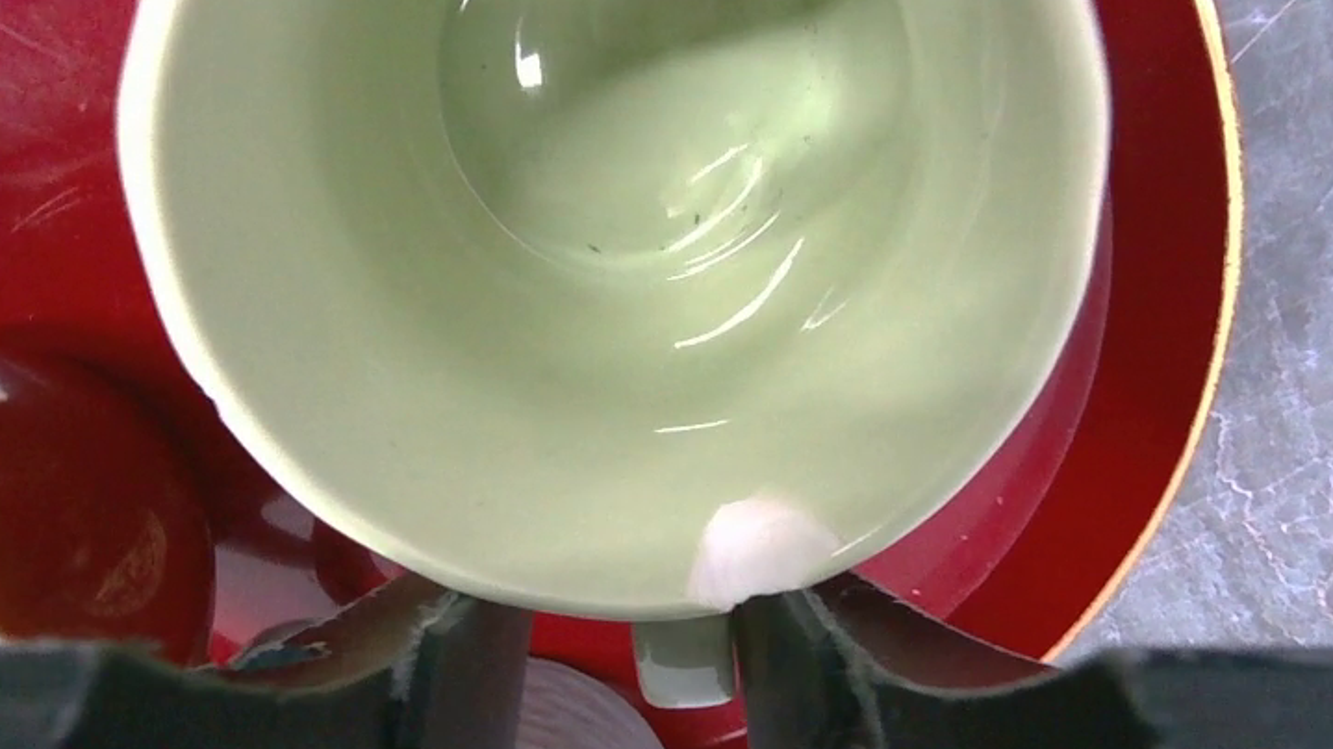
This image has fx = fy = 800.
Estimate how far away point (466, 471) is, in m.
0.105
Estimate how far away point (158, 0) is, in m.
0.076
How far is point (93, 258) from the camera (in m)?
0.169
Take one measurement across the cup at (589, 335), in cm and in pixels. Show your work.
Real size ≈ 10.2 cm
Edges: (171, 335), (1065, 335)
Size in the image = 1065 - 171 = 894 px
